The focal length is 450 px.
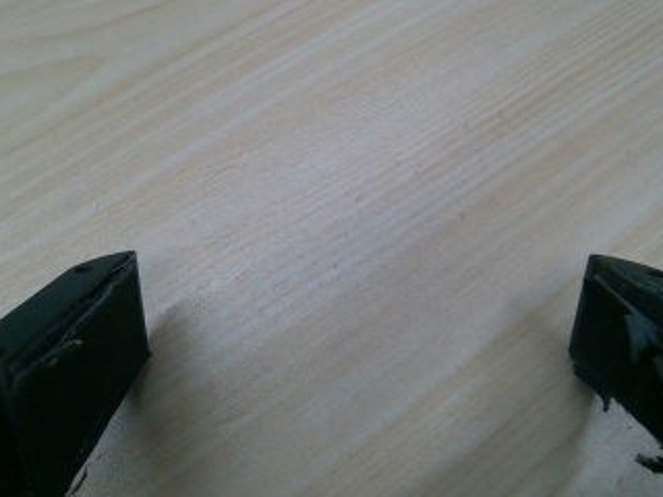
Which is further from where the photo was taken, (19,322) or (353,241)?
(353,241)

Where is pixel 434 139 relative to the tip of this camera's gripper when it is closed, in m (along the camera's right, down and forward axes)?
(0.021, -0.036, 0.009)

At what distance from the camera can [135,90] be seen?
129 millimetres

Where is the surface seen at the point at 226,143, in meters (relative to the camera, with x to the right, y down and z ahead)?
(-0.028, -0.028, 0.120)

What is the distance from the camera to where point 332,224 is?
110 mm

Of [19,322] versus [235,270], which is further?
[235,270]

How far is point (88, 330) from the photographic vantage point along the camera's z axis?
6.6 centimetres

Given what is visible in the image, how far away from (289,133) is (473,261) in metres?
0.059

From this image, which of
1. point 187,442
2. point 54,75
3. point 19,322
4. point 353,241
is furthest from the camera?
point 54,75

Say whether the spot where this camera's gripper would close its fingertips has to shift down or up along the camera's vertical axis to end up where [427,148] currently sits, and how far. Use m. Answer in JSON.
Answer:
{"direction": "up", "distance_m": 0.033}

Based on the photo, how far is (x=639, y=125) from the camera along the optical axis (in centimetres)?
12.6

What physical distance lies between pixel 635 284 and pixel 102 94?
13.7 centimetres

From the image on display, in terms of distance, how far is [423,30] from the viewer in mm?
142

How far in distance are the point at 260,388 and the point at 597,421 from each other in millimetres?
69

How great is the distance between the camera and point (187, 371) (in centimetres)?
9.4

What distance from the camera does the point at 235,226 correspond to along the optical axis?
0.109 m

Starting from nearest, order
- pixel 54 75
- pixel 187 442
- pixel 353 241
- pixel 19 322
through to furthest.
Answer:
pixel 19 322 < pixel 187 442 < pixel 353 241 < pixel 54 75

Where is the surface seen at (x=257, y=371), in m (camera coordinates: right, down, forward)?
(-0.016, 0.026, 0.094)

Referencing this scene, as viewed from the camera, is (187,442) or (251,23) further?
(251,23)

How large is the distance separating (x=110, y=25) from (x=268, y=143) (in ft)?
0.238

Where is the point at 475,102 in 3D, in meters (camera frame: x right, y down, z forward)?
(0.041, -0.042, 0.129)

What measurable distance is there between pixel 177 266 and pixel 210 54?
7.1cm

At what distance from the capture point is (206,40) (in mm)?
138

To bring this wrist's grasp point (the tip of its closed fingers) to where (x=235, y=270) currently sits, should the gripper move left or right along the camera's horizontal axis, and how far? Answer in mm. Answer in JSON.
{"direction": "left", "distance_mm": 29}

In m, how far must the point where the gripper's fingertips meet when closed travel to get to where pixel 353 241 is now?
0.010

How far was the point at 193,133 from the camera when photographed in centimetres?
12.2

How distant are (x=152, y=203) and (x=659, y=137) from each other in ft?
0.448
